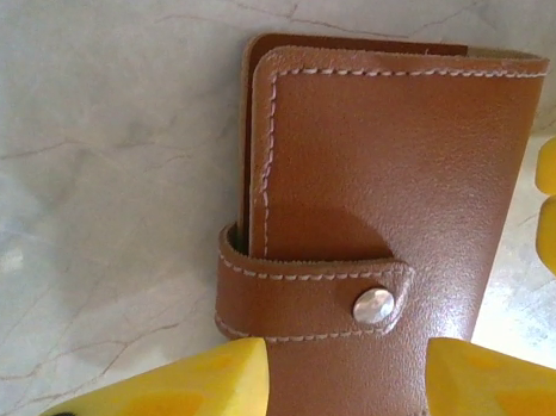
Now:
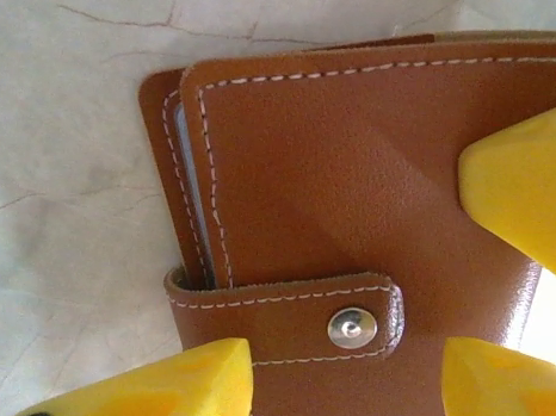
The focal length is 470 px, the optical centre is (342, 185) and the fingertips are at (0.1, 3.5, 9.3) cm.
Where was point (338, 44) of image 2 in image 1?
[369, 36]
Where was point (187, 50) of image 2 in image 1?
[234, 21]
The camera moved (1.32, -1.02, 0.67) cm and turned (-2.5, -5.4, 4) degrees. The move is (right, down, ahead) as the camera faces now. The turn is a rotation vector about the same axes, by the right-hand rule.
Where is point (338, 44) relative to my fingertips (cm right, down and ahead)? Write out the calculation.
Match in image 1: (369, 36)
Lens distortion: small
With the camera's turn undone = (369, 36) rotated by (2.5, 5.4, -4) degrees = (403, 9)
Disparity in x = 403 - 338 = 65 px
Pixels from centre = 403 - 342 = 61 px
Depth = (focal length × move right - pixels from centre × move ahead) / disparity = (470 × 1.32 - 61 × 0.67) / 65 = (620.4 - 40.87) / 65 = 579.53 / 65 = 8.9 cm
Right of the camera = (x - centre x) × depth / focal length = (338 - 342) × 8.9 / 470 = -0.1 cm
Down from the camera = (y - centre y) × depth / focal length = (44 - 185) × 8.9 / 470 = -2.7 cm
Offset = (right, down, depth) - fingertips = (-0.1, -2.7, 8.9) - (0.1, 3.5, 9.3) = (-0.2, -6.2, -0.4) cm
Between the fingers? no
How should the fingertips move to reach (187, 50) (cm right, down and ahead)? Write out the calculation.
Match in image 1: (234, 21)
Lens distortion: small
With the camera's turn undone = (234, 21) rotated by (2.5, 5.4, -4) degrees = (267, 7)
Disparity in x = 267 - 187 = 80 px
Pixels from centre = 267 - 342 = -75 px
Depth = (focal length × move right - pixels from centre × move ahead) / disparity = (470 × 1.32 - (-75) × 0.67) / 80 = (620.4 - (-50.25)) / 80 = 670.65 / 80 = 8.4 cm
Right of the camera = (x - centre x) × depth / focal length = (187 - 342) × 8.4 / 470 = -2.8 cm
Down from the camera = (y - centre y) × depth / focal length = (50 - 185) × 8.4 / 470 = -2.4 cm
Offset = (right, down, depth) - fingertips = (-2.8, -2.4, 8.4) - (0.1, 3.5, 9.3) = (-2.9, -5.9, -0.9) cm
Between the fingers? no
